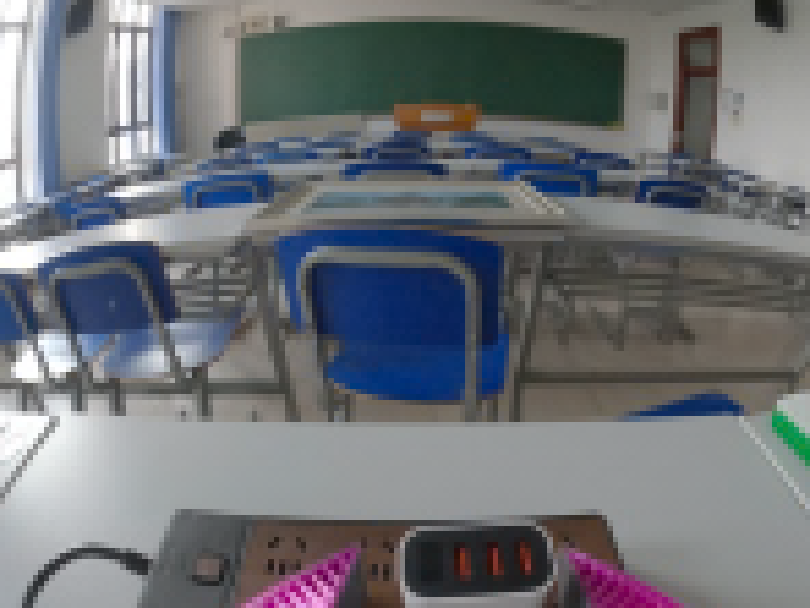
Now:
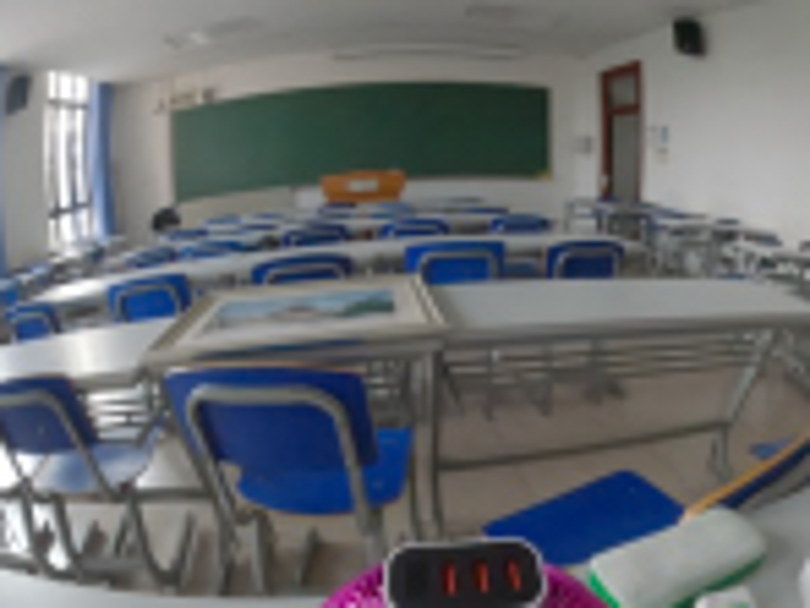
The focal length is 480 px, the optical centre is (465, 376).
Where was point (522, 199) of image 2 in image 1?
[597, 144]
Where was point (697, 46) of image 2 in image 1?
[777, 20]
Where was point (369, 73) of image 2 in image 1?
[445, 10]
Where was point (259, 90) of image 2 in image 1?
[332, 19]
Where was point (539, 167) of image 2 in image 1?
[611, 117]
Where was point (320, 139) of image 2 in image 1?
[392, 70]
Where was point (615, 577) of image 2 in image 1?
[805, 416]
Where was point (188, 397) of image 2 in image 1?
[303, 260]
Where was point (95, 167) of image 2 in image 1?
[158, 88]
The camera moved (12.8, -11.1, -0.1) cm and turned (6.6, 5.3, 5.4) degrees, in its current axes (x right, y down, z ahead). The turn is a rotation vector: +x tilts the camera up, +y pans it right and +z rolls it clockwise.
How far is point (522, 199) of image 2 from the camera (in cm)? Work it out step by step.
Match in image 1: (597, 144)
Lens distortion: too large to triangulate
Depth ~ 691.5 cm
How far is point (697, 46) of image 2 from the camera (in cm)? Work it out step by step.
Match in image 1: (777, 20)
Lens distortion: too large to triangulate
Depth ~ 361.1 cm
